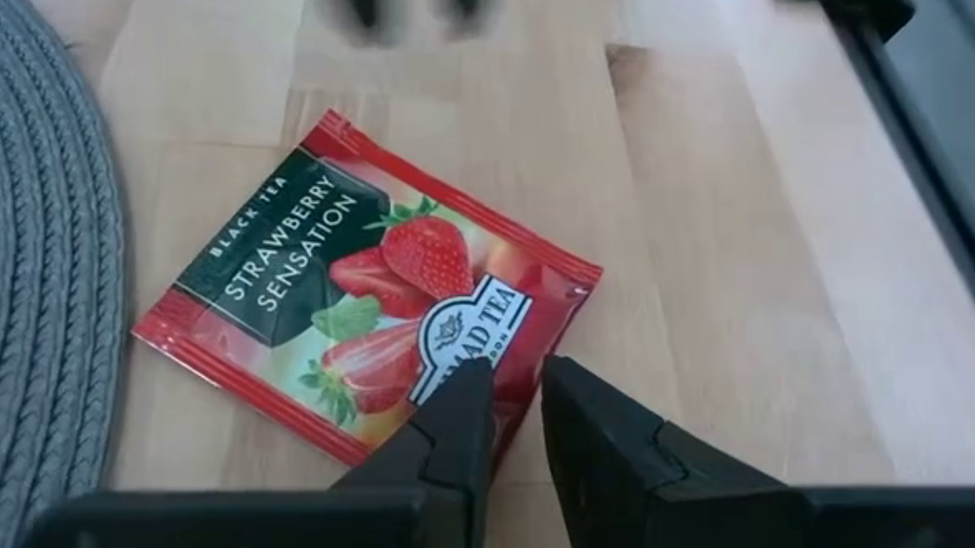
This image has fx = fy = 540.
What up/down adjustment of the end effector, in its own frame, centers it on the red strawberry tea sachet seen at (366, 280)? Up by 0.6 inches.
how far away is the red strawberry tea sachet seen at (366, 280) from the camera in this shot 4.5 inches.
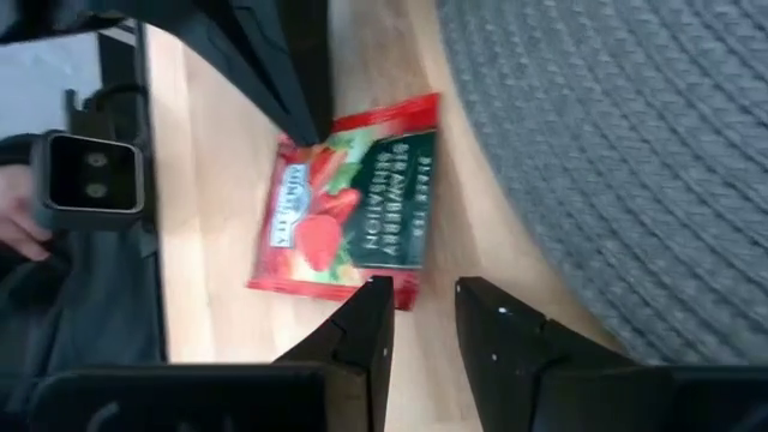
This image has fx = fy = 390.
how far away is the red strawberry sachet seen at (342, 234) from the camera in this shot 5.4 inches.
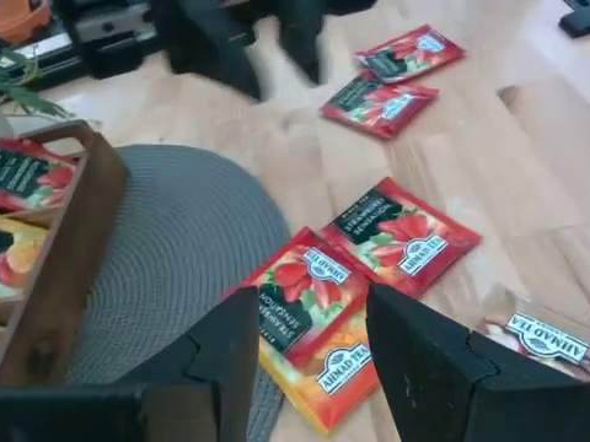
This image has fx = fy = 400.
how far away is the red strawberry tea sachet seen at (311, 286) from the camera in this shot 9.5 inches.
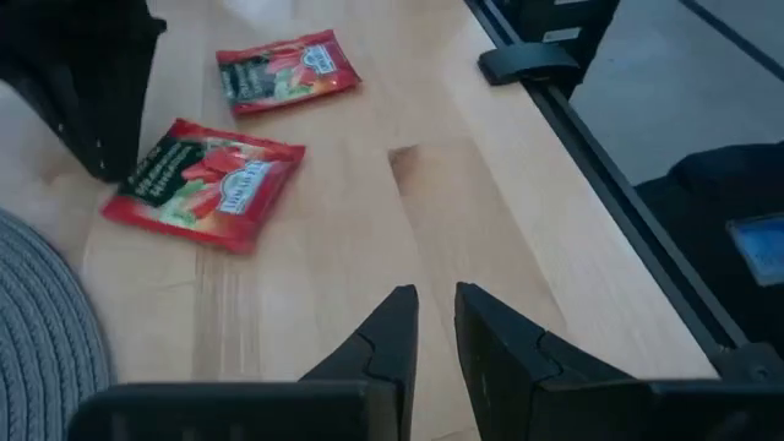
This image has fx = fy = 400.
how far away is the red strawberry tea sachet seen at (200, 191) from the camera in this shot 7.3 inches.
